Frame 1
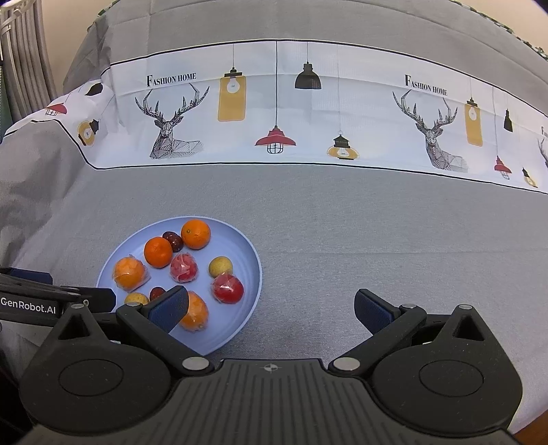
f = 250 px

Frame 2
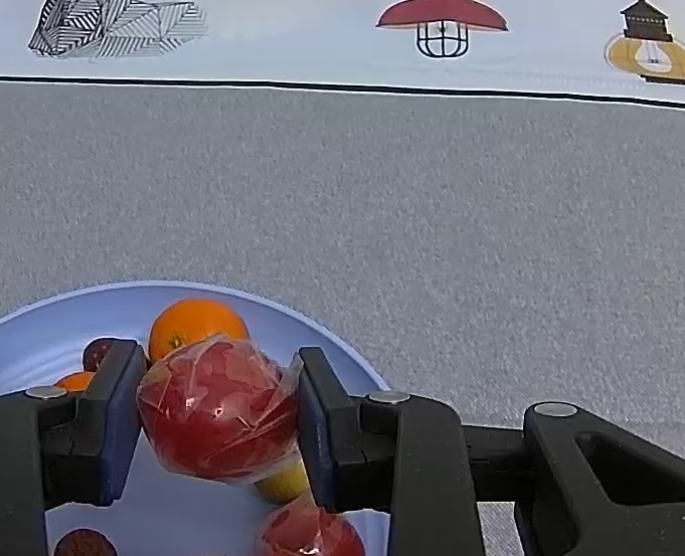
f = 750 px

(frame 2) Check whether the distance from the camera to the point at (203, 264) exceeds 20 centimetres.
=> yes
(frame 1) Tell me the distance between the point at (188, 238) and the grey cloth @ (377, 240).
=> about 24.8 centimetres
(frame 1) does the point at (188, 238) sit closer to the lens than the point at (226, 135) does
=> yes
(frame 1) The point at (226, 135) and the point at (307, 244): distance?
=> about 32.3 centimetres
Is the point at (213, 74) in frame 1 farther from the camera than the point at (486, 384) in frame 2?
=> yes
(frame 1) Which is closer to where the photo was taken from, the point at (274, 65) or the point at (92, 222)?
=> the point at (92, 222)
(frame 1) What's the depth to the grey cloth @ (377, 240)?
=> about 33.1 centimetres
